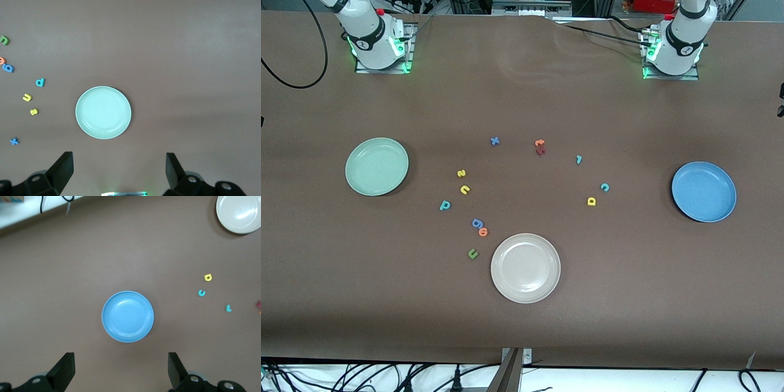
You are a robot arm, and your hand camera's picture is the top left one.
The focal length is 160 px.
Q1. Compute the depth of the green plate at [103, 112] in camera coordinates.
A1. Measured from the camera, the green plate at [103, 112] is 58.4 cm away.

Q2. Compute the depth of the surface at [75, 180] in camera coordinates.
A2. Measured from the camera, the surface at [75, 180] is 65.5 cm away.

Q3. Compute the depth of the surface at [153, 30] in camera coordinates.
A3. Measured from the camera, the surface at [153, 30] is 52.8 cm away.

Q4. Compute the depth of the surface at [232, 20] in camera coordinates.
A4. Measured from the camera, the surface at [232, 20] is 52.1 cm away.

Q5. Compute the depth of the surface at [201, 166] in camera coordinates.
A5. Measured from the camera, the surface at [201, 166] is 63.9 cm away.

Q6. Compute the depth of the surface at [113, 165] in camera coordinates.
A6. Measured from the camera, the surface at [113, 165] is 63.8 cm away.

